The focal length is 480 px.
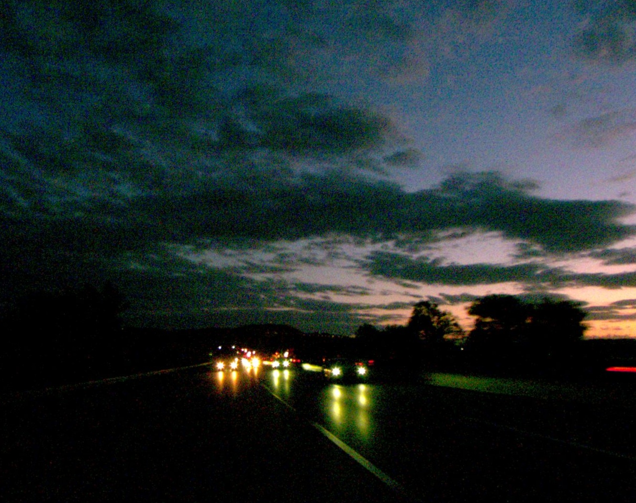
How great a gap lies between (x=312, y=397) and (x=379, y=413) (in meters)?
5.56

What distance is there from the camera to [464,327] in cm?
7767

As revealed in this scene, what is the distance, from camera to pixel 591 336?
5157 centimetres

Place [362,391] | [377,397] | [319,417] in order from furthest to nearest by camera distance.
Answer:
[362,391] > [377,397] > [319,417]

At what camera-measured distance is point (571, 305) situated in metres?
51.9

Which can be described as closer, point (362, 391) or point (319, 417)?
point (319, 417)

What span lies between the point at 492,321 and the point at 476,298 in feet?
12.0

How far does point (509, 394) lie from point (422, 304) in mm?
65358

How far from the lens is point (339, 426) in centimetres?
1081

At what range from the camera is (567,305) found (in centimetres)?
5209

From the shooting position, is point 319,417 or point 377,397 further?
point 377,397

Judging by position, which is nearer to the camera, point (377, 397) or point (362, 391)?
point (377, 397)

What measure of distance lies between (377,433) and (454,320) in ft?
231

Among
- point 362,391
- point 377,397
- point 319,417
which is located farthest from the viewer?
point 362,391

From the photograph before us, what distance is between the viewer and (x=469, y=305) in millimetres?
64816

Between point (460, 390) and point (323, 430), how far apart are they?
12.4 meters

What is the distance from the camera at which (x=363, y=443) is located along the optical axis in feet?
28.8

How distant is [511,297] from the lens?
62.1 m

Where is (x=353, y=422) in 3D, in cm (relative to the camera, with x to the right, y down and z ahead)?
(90, 418, 1157)

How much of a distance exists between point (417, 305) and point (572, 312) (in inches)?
1327

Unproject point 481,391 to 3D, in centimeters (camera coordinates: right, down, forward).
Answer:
(633, 553, 1942)

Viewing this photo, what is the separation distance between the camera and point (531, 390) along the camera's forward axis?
16714 mm

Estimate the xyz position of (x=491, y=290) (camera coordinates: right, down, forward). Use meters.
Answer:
(20.83, 5.36, 64.13)
